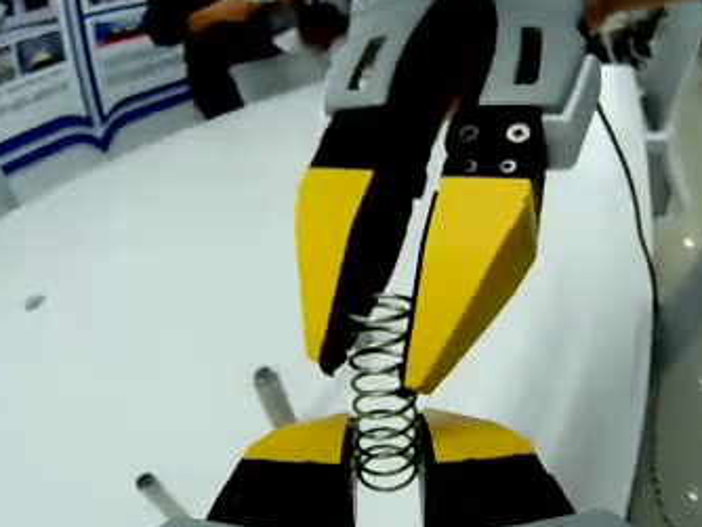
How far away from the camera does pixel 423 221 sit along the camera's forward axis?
19.05 inches

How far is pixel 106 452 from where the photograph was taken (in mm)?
260

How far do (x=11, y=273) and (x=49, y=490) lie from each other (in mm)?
451

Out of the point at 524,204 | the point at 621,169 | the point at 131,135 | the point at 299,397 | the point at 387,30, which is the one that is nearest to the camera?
the point at 524,204

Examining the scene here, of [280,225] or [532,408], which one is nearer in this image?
[532,408]

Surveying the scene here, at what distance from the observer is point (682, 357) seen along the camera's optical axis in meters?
0.259

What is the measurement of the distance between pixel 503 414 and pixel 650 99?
1.152m

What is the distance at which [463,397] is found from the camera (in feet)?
0.885

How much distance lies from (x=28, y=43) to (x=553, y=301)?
2.313 meters

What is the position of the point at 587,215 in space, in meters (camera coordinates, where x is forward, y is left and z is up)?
(0.432, -0.255, 0.047)

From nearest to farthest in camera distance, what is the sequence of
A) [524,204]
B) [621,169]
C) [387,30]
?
[524,204] < [387,30] < [621,169]

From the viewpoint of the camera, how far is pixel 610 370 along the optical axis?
25.5cm

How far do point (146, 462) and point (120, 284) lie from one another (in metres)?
0.269

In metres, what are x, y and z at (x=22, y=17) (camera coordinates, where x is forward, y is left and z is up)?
(1.431, 1.589, 1.078)

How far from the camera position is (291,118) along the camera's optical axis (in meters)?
1.093

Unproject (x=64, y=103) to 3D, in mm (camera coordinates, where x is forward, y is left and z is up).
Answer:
(1771, 1440, 733)

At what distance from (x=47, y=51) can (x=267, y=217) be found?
6.437 feet

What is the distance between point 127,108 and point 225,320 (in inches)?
86.48

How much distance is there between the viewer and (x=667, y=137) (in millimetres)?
763

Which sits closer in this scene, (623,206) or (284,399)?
(284,399)

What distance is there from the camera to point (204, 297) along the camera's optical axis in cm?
42.0

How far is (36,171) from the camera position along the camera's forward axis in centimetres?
174.7

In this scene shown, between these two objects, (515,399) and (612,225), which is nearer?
(515,399)
